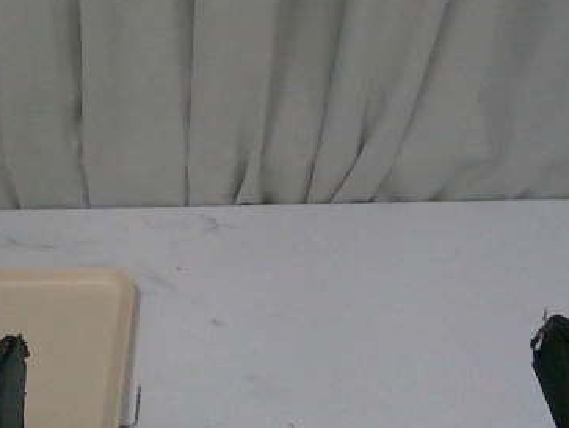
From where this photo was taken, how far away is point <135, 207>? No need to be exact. 65 cm.
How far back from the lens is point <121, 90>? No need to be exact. 54 cm.
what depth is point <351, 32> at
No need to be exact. 53 cm.
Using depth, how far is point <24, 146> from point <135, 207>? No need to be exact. 13 cm.
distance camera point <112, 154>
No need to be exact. 59 cm.
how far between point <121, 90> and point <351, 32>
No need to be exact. 21 cm.
